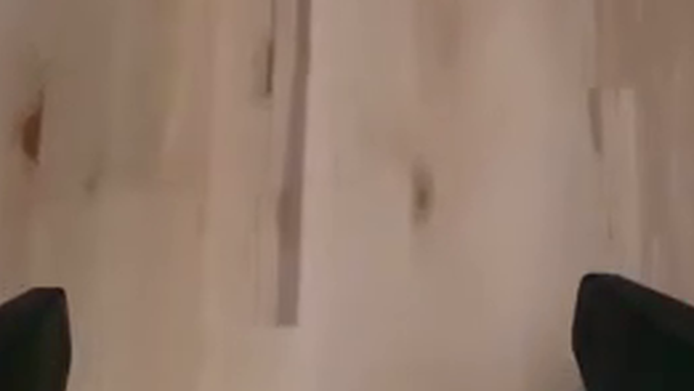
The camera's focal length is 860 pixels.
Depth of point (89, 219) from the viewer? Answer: approximately 0.391 meters
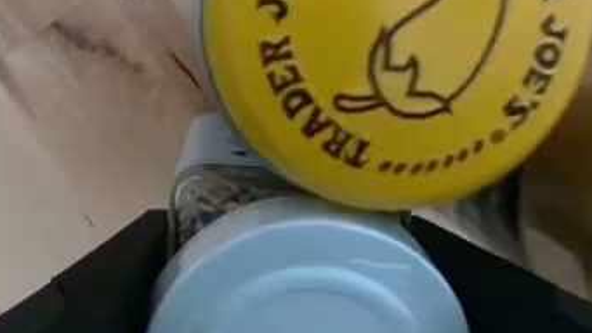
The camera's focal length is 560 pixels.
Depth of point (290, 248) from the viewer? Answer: approximately 0.072 meters
